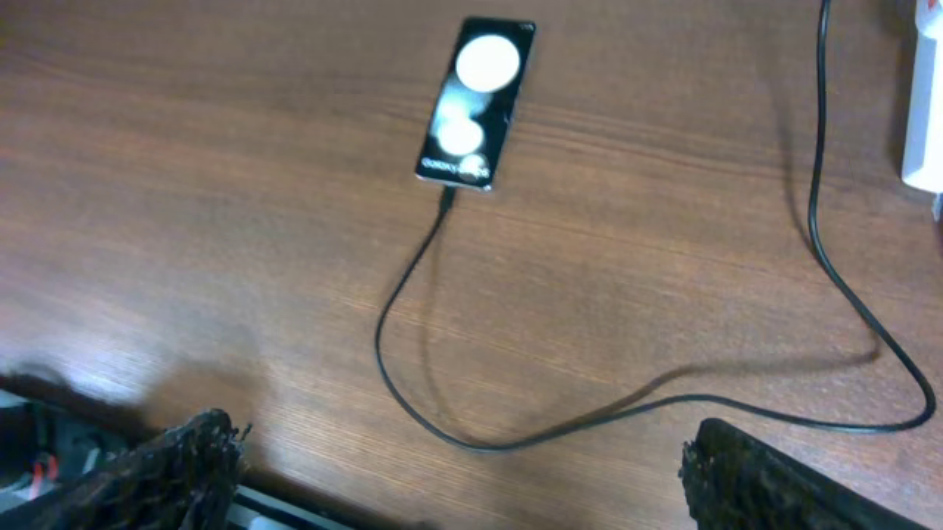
| the phone seen at (473, 112) sideways distance from gripper | 0.3 cm to the right |
| the phone seen at (473, 112) forward separation from the fingertips along the gripper's pointing direction | 36.4 cm |
| Camera frame vertical offset sign from the tool axis for the phone seen at (473, 112) | up |
